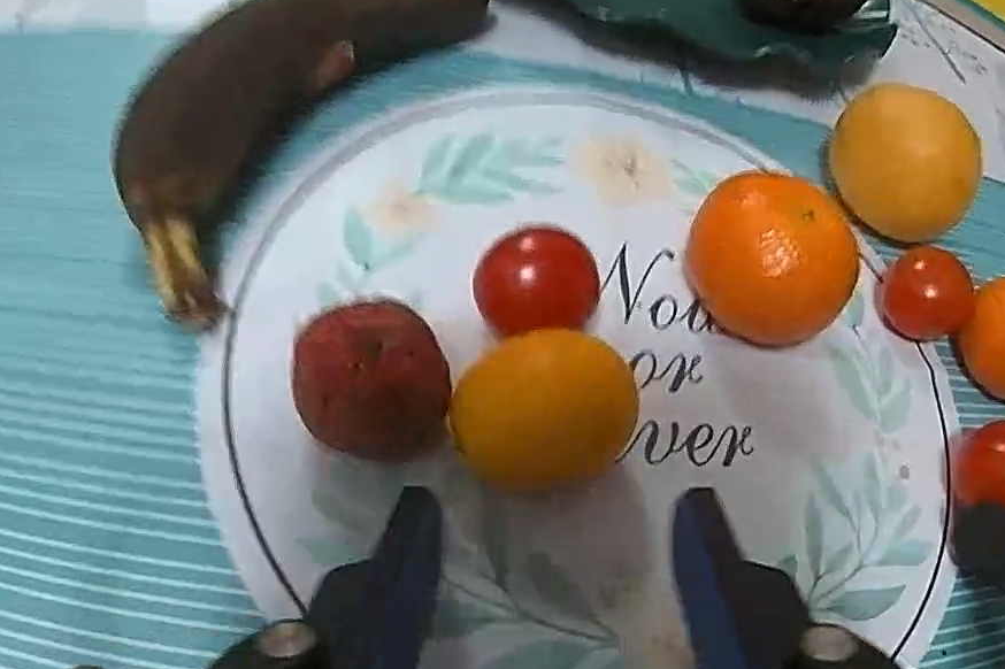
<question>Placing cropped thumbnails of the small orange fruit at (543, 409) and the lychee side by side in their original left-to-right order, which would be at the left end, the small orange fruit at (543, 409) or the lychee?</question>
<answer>the lychee</answer>
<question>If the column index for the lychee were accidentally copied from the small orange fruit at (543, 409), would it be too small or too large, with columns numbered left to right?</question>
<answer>too large</answer>
